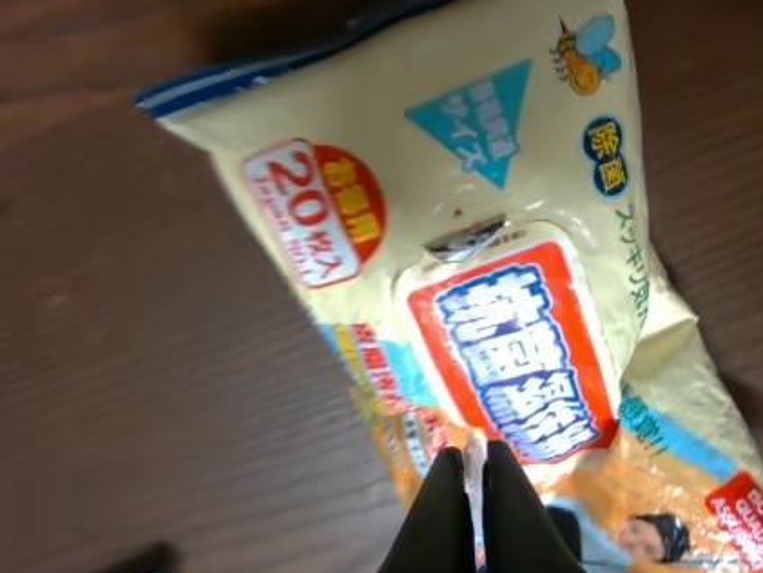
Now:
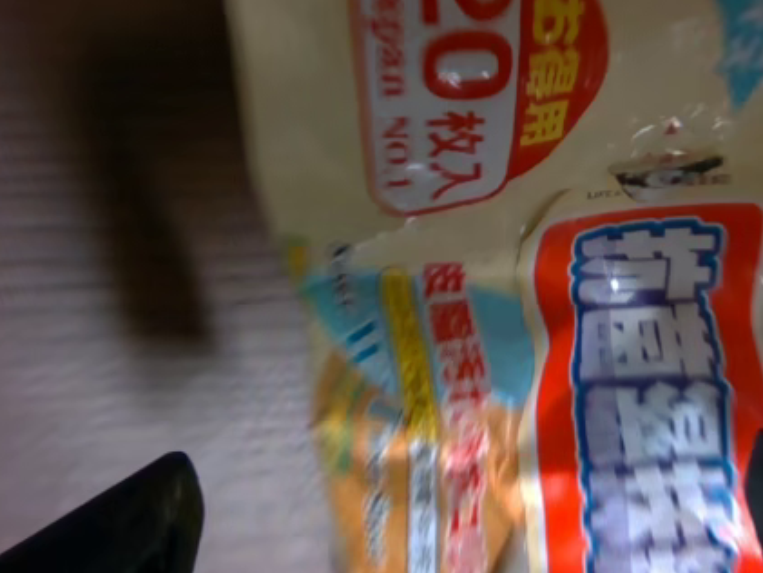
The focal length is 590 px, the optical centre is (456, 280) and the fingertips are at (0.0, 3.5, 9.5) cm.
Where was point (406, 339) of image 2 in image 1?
[353, 363]
